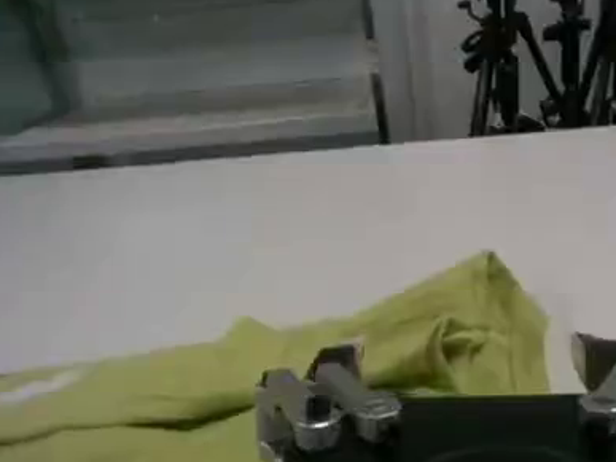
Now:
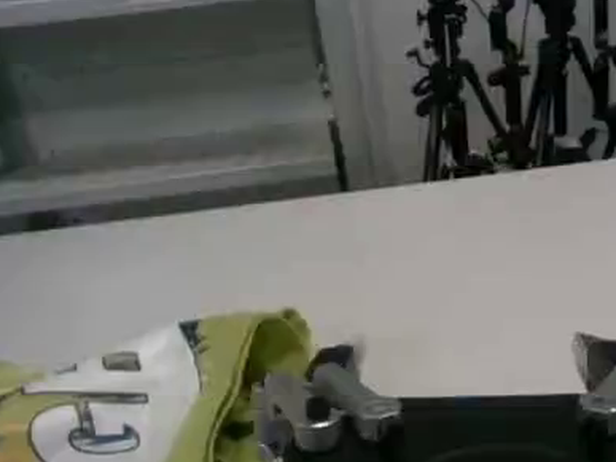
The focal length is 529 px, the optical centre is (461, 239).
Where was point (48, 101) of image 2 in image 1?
[95, 45]
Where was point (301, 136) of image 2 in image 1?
[344, 90]
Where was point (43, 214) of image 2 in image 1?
[90, 158]
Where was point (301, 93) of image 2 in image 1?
[345, 46]
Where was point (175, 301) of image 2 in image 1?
[194, 250]
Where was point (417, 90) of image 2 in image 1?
[466, 46]
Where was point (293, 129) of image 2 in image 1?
[336, 83]
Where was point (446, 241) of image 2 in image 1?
[493, 200]
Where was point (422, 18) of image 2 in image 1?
out of view
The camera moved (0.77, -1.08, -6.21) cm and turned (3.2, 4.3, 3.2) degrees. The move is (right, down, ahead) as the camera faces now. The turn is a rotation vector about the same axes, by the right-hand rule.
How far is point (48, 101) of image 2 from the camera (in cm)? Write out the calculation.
In image 1: (95, 45)
Lens distortion: too large to triangulate
Depth by eye: about 139.6 cm
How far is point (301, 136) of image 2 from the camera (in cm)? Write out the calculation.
In image 1: (344, 90)
Lens distortion: small
Corrected for the turn = (344, 90) rotated by (-3.2, -4.3, -3.2) degrees = (296, 127)
Disparity in y = 127 - 136 = -9 px, too small to triangulate
Depth by eye: about 133.3 cm
